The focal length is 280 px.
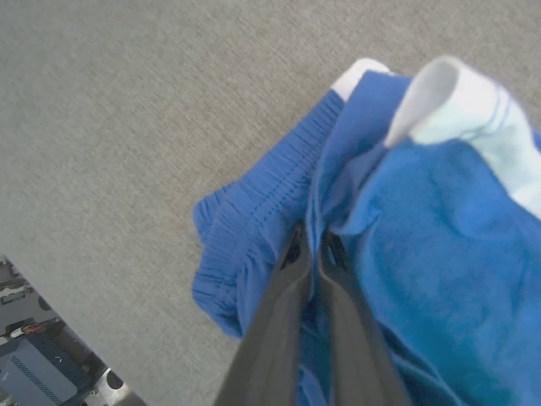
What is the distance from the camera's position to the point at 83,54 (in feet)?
0.511

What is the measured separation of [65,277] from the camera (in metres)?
0.167

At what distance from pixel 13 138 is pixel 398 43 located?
215 mm

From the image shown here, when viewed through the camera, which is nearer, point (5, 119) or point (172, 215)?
point (172, 215)

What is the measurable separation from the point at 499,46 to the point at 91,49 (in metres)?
0.206

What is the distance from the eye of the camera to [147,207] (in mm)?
149

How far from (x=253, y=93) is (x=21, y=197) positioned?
147 mm

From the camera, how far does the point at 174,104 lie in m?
0.144

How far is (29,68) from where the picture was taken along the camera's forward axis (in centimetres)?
16.5

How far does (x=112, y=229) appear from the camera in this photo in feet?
0.512

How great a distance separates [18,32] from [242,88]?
140 mm

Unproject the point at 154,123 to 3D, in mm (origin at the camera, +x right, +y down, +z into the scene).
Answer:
(-58, -40, 146)

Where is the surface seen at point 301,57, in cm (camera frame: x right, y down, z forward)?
(1.5, -7.0, 13.2)

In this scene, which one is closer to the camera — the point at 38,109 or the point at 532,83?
the point at 532,83

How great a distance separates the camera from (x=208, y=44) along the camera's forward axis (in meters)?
0.141

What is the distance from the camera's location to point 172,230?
14.6 centimetres

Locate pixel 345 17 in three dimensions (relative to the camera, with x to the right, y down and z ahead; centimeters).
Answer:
(3.6, -9.0, 12.9)

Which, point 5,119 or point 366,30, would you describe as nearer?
point 366,30

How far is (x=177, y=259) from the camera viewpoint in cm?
14.6

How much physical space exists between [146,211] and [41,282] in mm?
84

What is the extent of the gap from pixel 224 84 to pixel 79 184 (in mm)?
95
